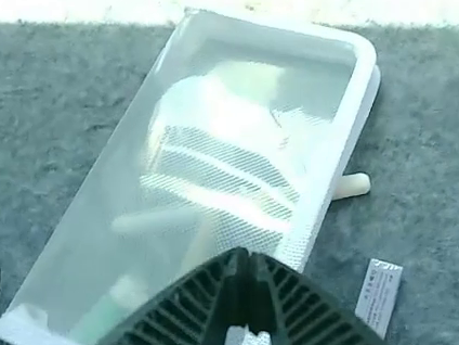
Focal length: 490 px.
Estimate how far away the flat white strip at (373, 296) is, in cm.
21.0
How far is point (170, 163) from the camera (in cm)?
28.1
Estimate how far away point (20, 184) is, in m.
0.296
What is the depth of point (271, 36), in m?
0.305
